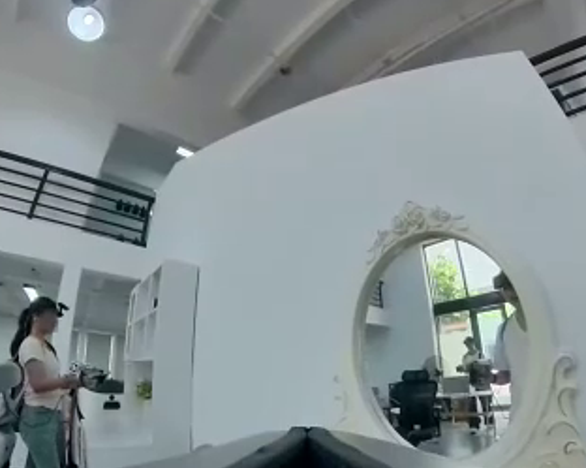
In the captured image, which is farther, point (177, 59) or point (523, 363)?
point (177, 59)

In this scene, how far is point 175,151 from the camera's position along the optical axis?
495.4cm

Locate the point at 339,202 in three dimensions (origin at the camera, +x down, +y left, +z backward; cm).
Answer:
(-11.7, -16.5, -102.5)

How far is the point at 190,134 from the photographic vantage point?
4.94 m

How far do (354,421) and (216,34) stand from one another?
5431 millimetres

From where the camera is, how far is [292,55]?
4.61m

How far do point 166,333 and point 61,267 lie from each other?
245.7cm

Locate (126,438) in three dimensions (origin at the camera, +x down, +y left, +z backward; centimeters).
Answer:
(117.1, 102.4, -128.7)

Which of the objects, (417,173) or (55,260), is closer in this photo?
(417,173)

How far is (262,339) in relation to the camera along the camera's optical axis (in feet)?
3.68

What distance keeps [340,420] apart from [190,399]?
1219 millimetres

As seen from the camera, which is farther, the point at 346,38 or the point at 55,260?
the point at 346,38

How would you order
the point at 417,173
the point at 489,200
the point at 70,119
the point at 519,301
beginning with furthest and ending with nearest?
the point at 70,119 > the point at 417,173 > the point at 489,200 > the point at 519,301

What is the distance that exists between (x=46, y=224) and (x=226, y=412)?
3362 mm

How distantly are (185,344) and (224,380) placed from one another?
515mm

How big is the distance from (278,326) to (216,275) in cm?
70.3

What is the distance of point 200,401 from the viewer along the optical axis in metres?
1.41

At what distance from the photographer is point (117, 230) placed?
11.901 feet

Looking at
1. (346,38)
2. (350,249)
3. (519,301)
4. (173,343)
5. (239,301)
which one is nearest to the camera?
(519,301)

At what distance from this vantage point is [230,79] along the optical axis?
5005 millimetres

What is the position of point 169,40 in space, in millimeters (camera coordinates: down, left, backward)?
(-3604, 2233, -4690)

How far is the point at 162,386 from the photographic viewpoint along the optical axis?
144.8 cm

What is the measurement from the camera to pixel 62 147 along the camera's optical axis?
11.553ft
